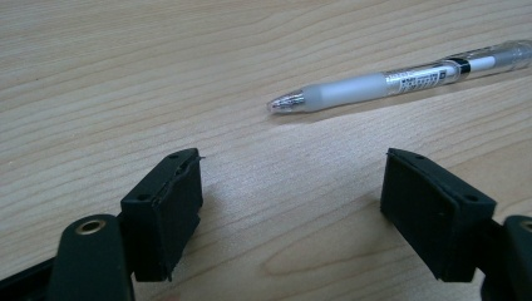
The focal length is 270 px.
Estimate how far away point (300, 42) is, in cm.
15.3
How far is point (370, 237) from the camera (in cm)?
10.1
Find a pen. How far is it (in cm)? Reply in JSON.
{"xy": [507, 57], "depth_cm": 13.3}
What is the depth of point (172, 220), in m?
0.07
